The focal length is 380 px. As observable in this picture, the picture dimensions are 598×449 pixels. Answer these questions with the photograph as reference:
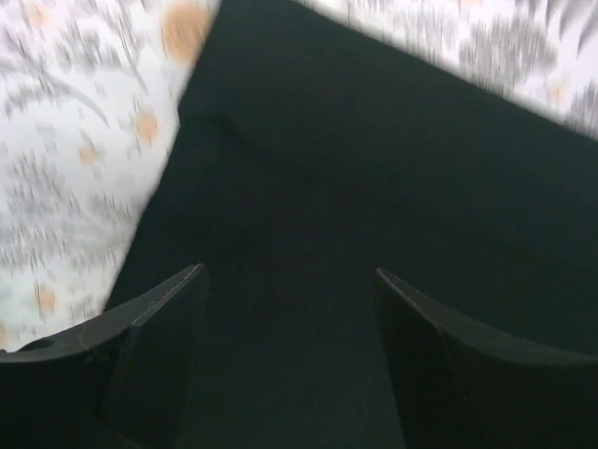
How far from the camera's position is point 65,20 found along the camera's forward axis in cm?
23.6

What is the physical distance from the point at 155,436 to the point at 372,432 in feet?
0.752

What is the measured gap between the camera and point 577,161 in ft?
0.944

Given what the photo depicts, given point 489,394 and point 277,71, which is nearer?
point 489,394

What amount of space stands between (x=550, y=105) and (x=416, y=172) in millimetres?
115

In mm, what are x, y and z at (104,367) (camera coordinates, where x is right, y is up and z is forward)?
(-37, -27, 71)

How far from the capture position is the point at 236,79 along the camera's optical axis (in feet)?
0.827

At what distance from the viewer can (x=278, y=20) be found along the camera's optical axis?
0.253m

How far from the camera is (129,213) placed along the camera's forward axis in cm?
24.9

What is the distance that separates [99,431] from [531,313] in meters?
0.310

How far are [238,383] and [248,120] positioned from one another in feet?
0.596

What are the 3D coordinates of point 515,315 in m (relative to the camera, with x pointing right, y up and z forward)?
(0.164, -0.069, 0.290)

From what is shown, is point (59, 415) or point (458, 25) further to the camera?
point (458, 25)

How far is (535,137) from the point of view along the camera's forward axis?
0.283 metres

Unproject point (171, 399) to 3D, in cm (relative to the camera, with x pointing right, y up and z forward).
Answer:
(-3.7, -5.1, 10.9)

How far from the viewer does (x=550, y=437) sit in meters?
0.053

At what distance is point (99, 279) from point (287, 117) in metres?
0.166

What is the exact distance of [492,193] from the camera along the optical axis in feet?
0.923

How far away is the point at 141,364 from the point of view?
8.9cm

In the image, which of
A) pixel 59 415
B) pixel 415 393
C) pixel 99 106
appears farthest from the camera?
pixel 99 106

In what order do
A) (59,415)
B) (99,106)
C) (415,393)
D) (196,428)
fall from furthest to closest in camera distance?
(196,428)
(99,106)
(415,393)
(59,415)

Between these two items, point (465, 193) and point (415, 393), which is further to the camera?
point (465, 193)

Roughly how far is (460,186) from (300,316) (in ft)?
0.485
